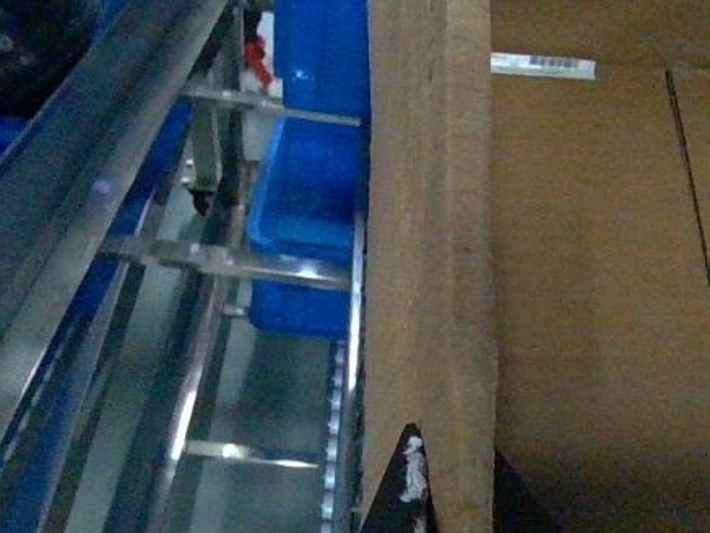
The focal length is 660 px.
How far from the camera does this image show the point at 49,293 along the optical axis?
39.8cm

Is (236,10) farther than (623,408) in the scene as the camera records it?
Yes

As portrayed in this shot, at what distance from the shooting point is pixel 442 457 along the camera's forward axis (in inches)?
2.93

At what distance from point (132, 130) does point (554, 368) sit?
39.7 cm

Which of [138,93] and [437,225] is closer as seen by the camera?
[437,225]

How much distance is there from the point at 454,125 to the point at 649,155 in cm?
26.5

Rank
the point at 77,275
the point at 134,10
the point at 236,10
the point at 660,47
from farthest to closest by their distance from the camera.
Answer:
the point at 236,10 > the point at 134,10 > the point at 77,275 > the point at 660,47

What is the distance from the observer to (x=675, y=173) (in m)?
0.306

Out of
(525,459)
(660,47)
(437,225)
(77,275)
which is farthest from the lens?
(77,275)

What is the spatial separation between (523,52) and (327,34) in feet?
0.758

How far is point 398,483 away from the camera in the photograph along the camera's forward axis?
79mm

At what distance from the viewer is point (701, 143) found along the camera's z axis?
313mm

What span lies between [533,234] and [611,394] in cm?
7.6

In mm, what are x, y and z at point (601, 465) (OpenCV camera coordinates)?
(96, 77, 247)

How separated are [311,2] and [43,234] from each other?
0.254m

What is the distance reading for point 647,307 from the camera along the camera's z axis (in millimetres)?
276

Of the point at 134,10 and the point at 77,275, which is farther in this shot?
the point at 134,10

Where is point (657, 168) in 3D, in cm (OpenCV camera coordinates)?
(14.3, -4.7, 30.6)

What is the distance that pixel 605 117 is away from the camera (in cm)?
31.5

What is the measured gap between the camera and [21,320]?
1.242 ft

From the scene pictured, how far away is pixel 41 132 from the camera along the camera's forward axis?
1.371 ft

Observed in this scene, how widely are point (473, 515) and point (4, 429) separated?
344 mm

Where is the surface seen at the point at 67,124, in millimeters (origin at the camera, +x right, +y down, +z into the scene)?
(-192, -95, 453)
